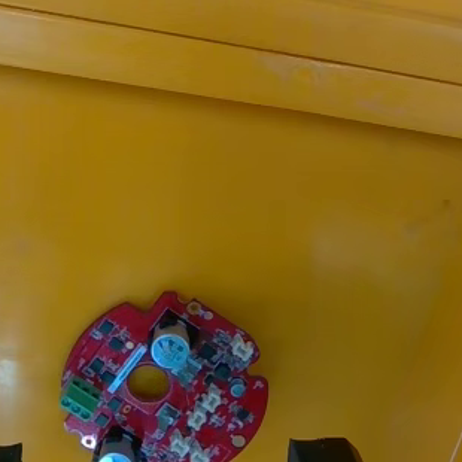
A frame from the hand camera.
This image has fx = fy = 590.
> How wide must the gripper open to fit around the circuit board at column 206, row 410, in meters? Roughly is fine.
I'd say 0.09 meters.
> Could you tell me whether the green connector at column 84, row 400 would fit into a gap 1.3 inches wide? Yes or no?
Yes.
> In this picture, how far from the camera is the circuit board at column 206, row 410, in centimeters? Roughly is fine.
I'd say 26 centimeters.
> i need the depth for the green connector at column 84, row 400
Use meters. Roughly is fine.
0.26 meters from the camera.
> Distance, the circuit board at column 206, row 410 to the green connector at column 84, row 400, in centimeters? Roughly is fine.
5 centimeters or so.
